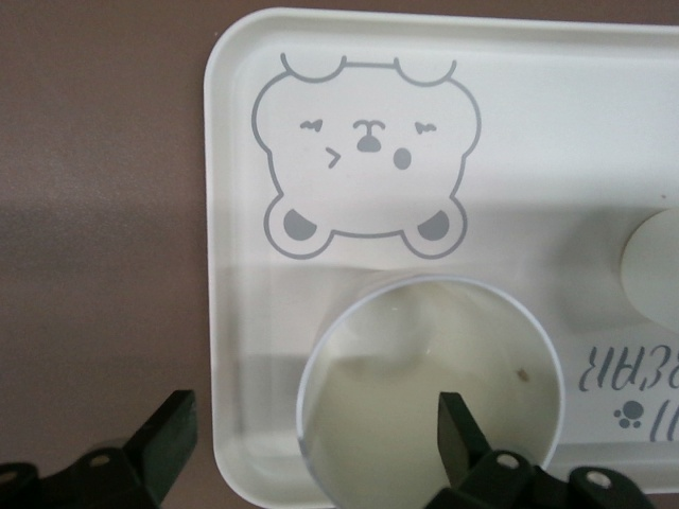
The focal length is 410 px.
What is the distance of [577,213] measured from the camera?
0.197m

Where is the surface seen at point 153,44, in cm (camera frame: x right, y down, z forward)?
(-8.3, -9.4, 17.8)

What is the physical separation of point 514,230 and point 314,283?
0.098 meters

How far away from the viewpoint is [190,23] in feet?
0.584

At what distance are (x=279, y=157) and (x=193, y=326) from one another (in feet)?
0.287

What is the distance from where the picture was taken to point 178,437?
0.137 meters

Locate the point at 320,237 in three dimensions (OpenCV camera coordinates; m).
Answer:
(-0.010, -0.010, 0.189)

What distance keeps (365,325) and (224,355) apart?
67mm

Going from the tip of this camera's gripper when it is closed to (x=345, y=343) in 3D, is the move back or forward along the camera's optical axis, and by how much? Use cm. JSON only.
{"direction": "forward", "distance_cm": 3.0}

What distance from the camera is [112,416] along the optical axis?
0.193 m

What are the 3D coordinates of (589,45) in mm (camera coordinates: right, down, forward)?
(112, -98, 186)

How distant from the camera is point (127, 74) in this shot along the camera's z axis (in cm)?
17.8

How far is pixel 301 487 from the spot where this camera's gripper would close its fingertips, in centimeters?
5.8

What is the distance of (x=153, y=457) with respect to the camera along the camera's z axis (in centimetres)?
11.9

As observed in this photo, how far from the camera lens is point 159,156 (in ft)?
0.599

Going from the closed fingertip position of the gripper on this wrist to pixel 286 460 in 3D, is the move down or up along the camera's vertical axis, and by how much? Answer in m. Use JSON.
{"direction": "down", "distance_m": 0.035}

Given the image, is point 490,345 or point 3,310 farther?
point 3,310

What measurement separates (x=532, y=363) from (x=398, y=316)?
0.247ft

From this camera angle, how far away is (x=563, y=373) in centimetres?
20.6

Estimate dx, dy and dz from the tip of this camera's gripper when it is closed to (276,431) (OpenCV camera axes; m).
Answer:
(-0.022, 0.020, 0.032)

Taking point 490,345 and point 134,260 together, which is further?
point 134,260

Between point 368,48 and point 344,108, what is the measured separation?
0.093ft

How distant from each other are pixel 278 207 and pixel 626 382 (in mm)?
196

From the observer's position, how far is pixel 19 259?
0.183 m

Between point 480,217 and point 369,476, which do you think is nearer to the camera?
point 369,476
